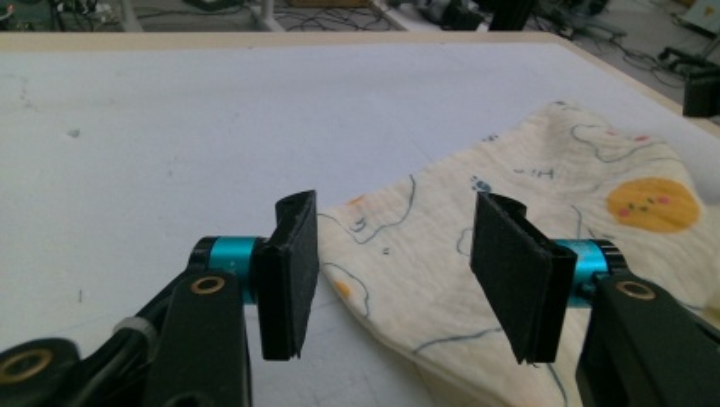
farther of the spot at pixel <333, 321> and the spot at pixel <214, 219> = The spot at pixel <214, 219>.
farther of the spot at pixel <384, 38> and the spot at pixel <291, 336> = The spot at pixel <384, 38>.
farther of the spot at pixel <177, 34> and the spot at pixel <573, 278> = The spot at pixel <177, 34>.
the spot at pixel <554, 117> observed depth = 0.31 m.
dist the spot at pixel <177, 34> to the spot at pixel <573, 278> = 0.33 m.
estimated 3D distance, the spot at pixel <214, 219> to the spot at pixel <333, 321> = 0.07 m.
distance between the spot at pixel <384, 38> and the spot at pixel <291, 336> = 0.36 m.
